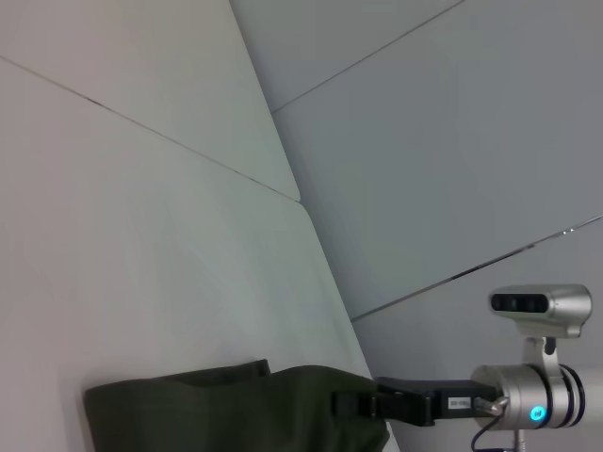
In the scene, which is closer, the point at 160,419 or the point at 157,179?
the point at 160,419

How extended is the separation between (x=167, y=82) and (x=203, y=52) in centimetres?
17.1

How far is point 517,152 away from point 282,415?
21.60 inches

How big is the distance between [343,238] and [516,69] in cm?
35.7

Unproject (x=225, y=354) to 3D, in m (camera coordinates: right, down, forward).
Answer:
(-0.061, 0.109, 0.502)

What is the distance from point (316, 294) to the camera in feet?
2.587

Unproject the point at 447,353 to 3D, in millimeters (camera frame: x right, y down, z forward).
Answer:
(220, 180, 837)

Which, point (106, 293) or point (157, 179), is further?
point (157, 179)

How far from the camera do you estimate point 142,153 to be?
53.1 cm

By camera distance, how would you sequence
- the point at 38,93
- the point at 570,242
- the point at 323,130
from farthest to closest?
the point at 323,130
the point at 570,242
the point at 38,93

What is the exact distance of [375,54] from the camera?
0.931 m

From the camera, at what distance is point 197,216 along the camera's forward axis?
1.872 ft

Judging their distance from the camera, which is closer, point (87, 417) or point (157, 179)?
point (87, 417)

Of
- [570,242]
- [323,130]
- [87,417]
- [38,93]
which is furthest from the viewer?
[323,130]

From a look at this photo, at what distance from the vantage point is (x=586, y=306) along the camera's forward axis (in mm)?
530

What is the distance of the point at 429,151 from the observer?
88.0 cm

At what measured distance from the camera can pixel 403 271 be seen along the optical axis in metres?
0.876

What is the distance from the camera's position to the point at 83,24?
539 mm

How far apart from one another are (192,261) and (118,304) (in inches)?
4.73

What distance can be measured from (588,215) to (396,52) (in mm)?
377

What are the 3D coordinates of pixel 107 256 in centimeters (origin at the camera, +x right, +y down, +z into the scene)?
(-13.6, 2.0, 42.0)

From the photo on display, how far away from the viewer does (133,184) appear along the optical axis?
491 millimetres

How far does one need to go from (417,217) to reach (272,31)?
42.1cm
